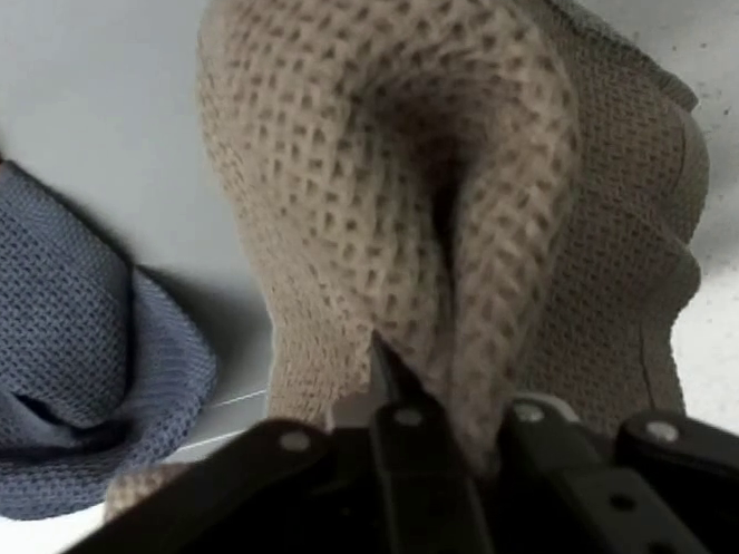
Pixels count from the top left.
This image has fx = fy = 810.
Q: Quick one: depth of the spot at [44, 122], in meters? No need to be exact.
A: Somewhere near 0.35 m.
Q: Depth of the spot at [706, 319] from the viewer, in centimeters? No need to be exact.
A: It's roughly 43 cm from the lens.
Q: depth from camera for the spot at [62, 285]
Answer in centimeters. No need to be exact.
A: About 37 cm.
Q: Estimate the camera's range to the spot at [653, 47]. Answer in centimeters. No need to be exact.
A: Approximately 35 cm.
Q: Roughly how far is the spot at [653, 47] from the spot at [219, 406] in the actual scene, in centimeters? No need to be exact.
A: Looks like 27 cm.
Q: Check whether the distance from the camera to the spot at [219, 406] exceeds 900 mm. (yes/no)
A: no
